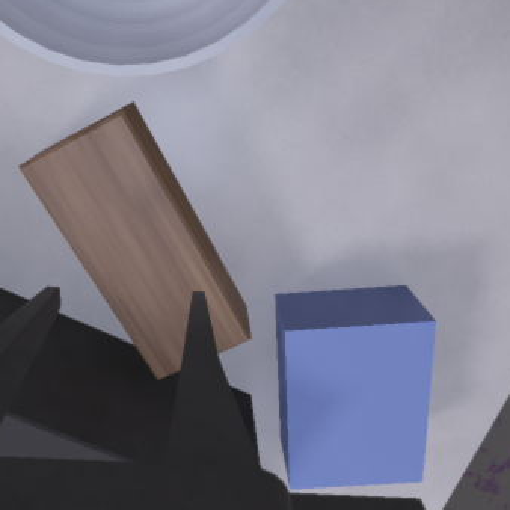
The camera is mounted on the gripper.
The gripper should point straight at the block at (x=353, y=385). How far must it move in each in-plane direction? In centimetres, please. Use signs: + is right and up.
7.2, -4.6
The gripper should point straight at the spot at pixel (x=56, y=41). How far must it move in each in-plane direction? In centimetres, please. Count right and up as positive.
-2.1, 6.6
Determine whether the block at (x=138, y=236) is within 1 cm of the end-effector fingertips.
No
What's the approach-axis offset to the block at (x=353, y=385) from the fingertips? In centimetres, please.
2.5
From the fingertips, how far forward (along the gripper axis) is the spot at pixel (x=56, y=41)? In centimetres, please.
2.8
